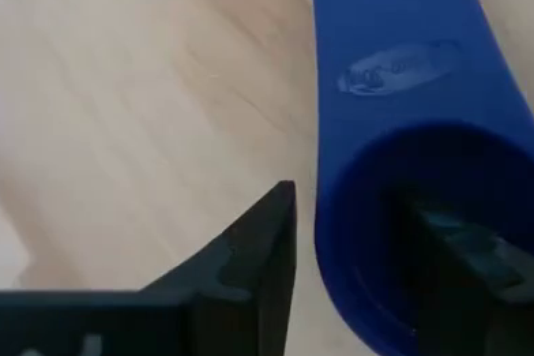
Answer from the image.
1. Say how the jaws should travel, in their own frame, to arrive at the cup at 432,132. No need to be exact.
Right by 2 centimeters / up by 2 centimeters / back by 1 centimeter.
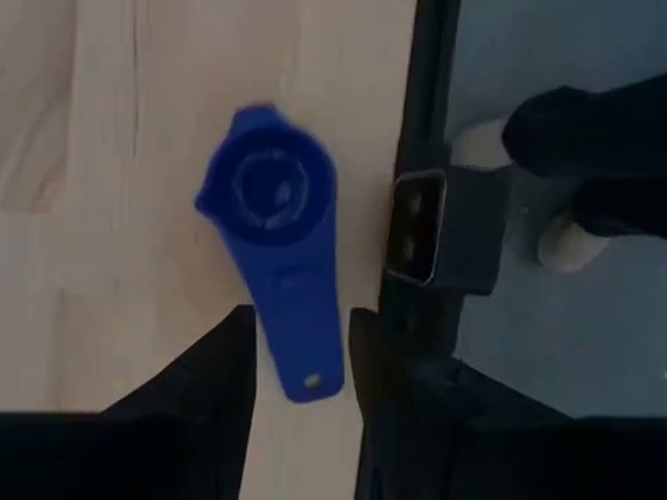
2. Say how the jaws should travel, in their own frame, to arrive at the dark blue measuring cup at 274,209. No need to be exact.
Left by 1 centimeter / up by 1 centimeter / forward by 10 centimeters.
